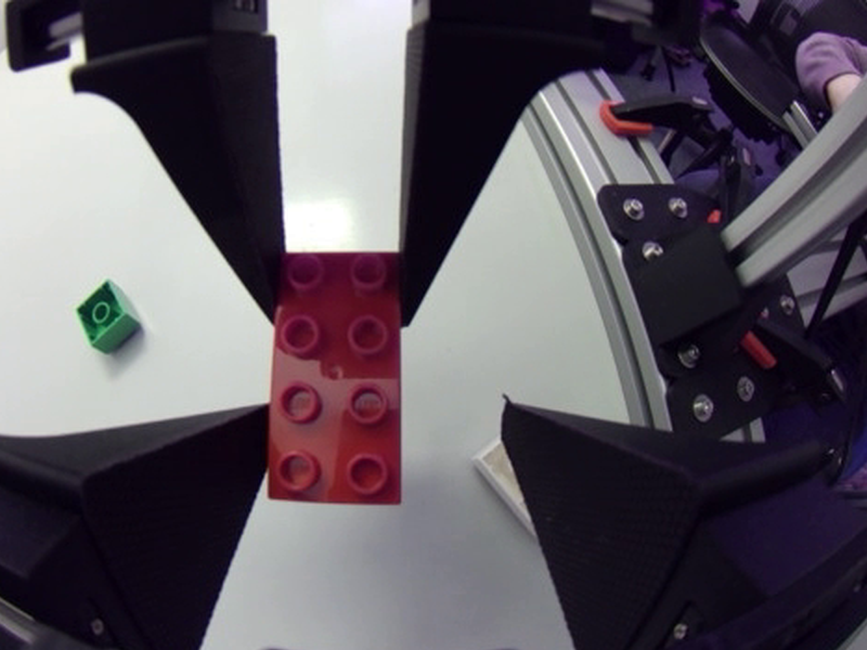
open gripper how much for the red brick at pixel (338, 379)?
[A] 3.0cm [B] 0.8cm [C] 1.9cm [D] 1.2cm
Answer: A
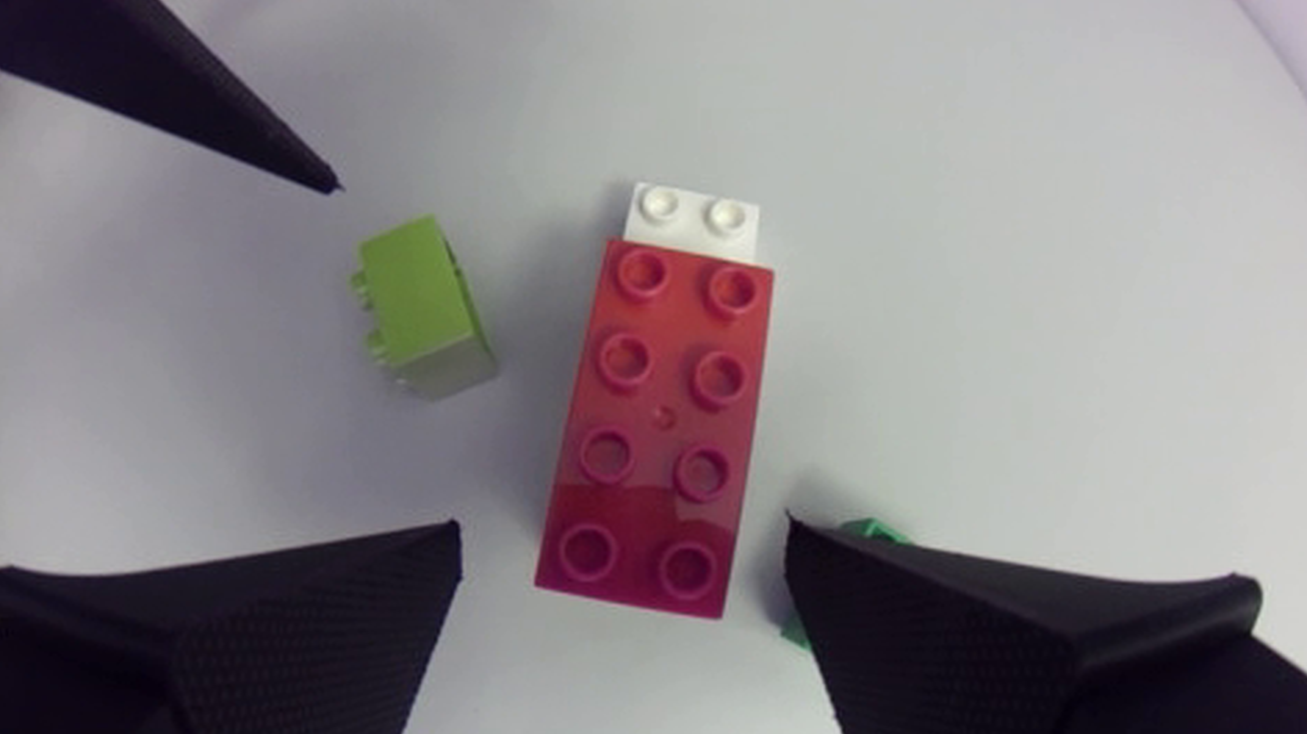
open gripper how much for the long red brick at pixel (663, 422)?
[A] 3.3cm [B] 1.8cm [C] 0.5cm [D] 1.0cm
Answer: A
